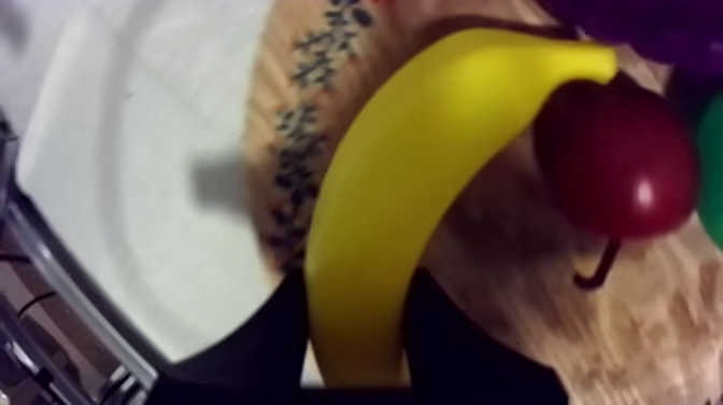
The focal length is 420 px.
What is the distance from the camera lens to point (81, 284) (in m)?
0.220

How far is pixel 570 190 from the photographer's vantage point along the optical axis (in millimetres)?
102

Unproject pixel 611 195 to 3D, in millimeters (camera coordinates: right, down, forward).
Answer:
(60, -2, 93)

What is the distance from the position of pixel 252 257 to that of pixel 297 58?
8.9 centimetres

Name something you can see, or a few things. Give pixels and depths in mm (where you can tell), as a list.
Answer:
- small red fruit (619, 155): 90 mm
- banana (430, 162)

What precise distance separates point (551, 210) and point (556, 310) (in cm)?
4.5

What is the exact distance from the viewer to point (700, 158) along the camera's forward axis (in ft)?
0.312

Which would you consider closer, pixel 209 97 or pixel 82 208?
pixel 209 97

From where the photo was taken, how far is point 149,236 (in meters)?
0.186

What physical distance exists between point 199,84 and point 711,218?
0.187 meters

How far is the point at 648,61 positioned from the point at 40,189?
30.9cm

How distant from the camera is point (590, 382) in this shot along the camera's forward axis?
0.545ft

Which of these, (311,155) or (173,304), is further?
(173,304)

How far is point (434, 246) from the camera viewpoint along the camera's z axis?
0.511 ft

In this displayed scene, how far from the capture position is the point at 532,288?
15.5 cm

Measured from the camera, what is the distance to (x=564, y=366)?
165 mm

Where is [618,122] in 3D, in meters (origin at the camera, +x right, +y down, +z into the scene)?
(0.062, -0.021, 0.091)
